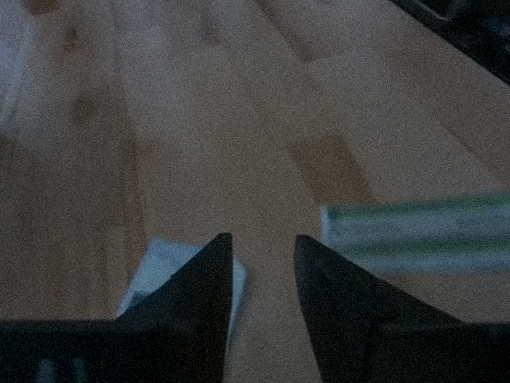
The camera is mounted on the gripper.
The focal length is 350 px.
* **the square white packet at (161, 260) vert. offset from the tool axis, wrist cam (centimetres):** down 2.4
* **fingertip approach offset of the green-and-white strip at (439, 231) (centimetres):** 3.3
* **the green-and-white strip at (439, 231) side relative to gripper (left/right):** right
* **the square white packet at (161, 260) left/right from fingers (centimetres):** left 4.4
